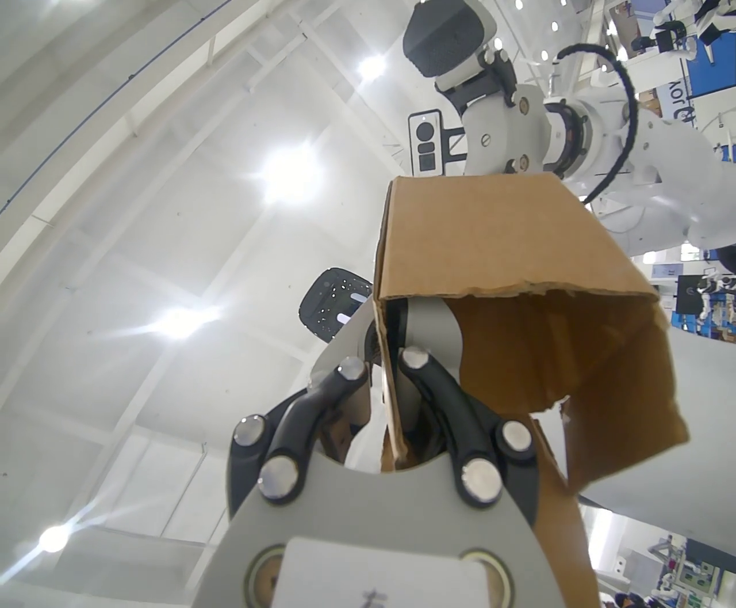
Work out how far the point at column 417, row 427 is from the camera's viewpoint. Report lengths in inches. 3.3 inches.
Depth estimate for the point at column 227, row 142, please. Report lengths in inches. 136.1 inches.
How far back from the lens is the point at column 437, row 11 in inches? 6.2 inches.
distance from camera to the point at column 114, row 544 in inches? 138.7 inches.
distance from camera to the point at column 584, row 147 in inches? 8.7 inches.
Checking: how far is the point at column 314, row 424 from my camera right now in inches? 2.7 inches.
